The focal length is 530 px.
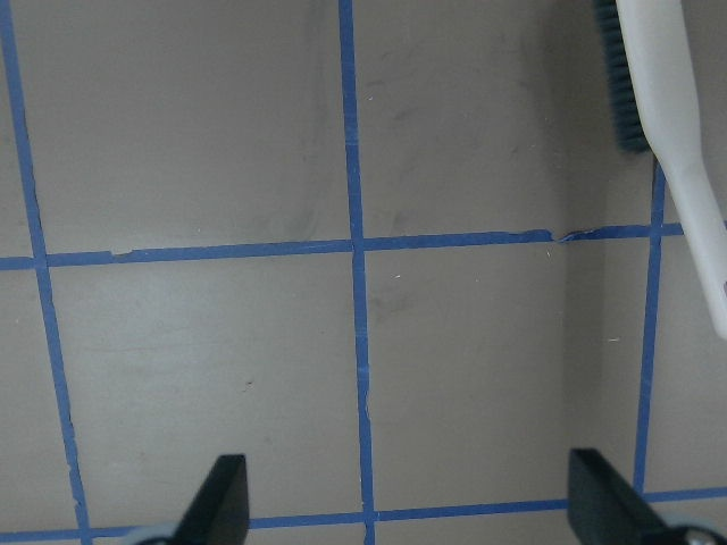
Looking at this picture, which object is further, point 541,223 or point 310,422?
point 310,422

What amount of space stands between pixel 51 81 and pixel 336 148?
0.212 meters

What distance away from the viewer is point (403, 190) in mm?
405

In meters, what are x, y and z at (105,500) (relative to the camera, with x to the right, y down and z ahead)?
(-0.227, 0.198, 0.448)

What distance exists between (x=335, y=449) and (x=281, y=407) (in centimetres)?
6.0

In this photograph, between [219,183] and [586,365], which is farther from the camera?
[586,365]

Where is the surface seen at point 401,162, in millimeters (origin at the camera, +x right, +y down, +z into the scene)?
(24, -81, 401)

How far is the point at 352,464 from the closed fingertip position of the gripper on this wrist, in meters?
0.311

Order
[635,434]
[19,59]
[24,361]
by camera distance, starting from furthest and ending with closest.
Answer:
[635,434]
[24,361]
[19,59]

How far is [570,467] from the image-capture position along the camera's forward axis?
0.470 feet

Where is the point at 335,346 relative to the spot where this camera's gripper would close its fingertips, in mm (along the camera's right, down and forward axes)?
(-39, 4, 269)

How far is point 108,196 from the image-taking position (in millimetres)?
398

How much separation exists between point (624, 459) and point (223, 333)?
36.1 cm

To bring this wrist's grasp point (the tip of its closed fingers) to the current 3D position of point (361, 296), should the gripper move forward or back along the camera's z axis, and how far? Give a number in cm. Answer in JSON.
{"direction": "forward", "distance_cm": 26.1}

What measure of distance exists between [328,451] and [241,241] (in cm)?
19.2

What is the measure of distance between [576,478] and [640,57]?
0.305 m

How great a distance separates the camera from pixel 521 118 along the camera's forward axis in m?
0.398

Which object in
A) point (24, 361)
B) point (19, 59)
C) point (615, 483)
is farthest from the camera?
point (24, 361)

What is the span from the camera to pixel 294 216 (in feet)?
1.333

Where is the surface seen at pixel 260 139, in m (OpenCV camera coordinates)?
(-0.082, -0.097, 0.394)

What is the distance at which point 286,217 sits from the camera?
40.6 centimetres

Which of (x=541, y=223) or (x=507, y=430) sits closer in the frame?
(x=541, y=223)

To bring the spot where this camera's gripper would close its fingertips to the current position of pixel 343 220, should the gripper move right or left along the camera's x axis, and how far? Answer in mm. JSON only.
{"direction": "left", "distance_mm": 31}

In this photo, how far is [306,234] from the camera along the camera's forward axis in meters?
0.409

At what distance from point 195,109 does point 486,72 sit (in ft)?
0.712

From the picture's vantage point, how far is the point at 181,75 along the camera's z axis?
0.382 meters

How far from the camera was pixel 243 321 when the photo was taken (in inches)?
16.59
